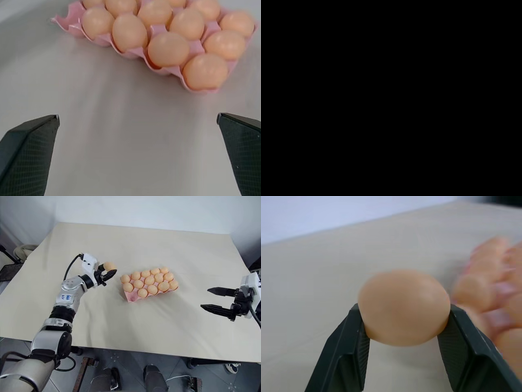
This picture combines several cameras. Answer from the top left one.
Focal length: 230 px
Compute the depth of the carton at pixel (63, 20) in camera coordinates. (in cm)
30.5
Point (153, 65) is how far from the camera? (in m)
0.246
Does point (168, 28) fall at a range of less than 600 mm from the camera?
Yes
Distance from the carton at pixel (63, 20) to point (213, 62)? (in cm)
19.7
